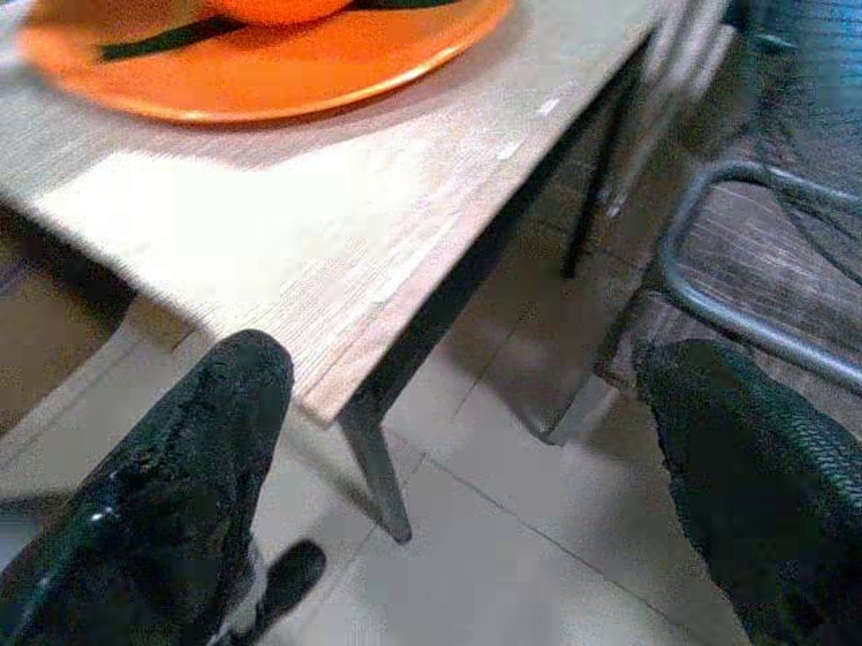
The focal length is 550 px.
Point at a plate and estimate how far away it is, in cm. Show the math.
Location: (159, 59)
Endpoints: (32, 61), (443, 61)
Size in pixels = 443 - 32 = 411 px
Physical size ≈ 17.7 cm
Distance from the camera = focal length × physical size / size in pixels = 550 × 17.7 / 411 = 23.7 cm
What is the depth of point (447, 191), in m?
0.21
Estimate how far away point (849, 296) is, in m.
0.49
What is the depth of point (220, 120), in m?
0.22
